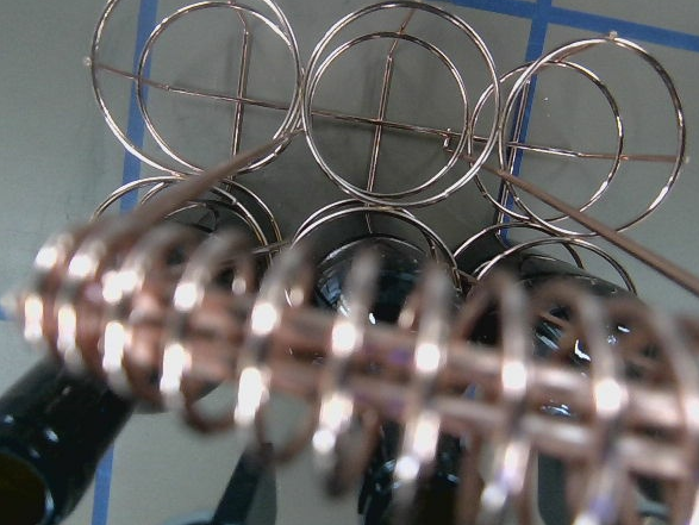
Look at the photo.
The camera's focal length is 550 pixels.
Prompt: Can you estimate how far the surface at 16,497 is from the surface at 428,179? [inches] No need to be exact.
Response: Looks like 11 in.

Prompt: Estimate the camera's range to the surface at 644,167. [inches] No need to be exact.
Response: The surface at 644,167 sits about 14 in away.

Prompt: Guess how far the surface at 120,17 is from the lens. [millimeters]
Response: Approximately 333 mm.

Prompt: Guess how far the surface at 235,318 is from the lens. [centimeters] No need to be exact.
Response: It's 6 cm away.

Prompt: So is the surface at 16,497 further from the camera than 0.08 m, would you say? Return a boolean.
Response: true

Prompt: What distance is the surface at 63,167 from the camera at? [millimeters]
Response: Somewhere near 347 mm.

